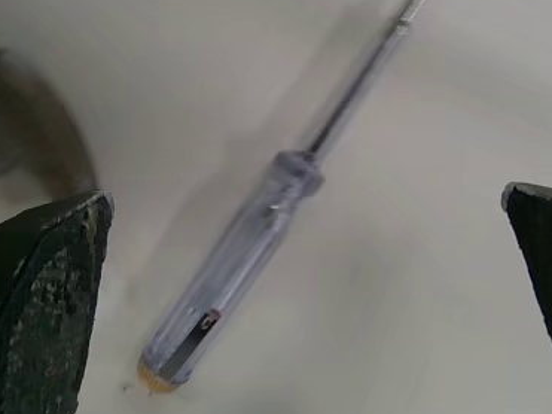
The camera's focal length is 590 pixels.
The screwdriver at pixel (270,224) is how far from the spot at (273,11) (mm)?
Answer:
48
Roughly how much farther back than the spot at (12,247) is the screwdriver at pixel (270,224) (mm)?
Answer:
62
What's the as-the-crow-flies distance from the spot at (222,270) to the spot at (43,61) (mm)?
Answer:
61
Quick one: depth of the spot at (153,319) (mm)?
Answer:
140
So how far is the spot at (198,139) from the spot at (153,319) (mm)?
Answer:
44
How far back from the lens is the spot at (198,139) (mm)?
Answer:
133
What's the range from the camera to the spot at (273,11) (mm)?
Answer:
129
How far away does the spot at (43,61) sit from the point where this was shot (mm)?
Answer:
124
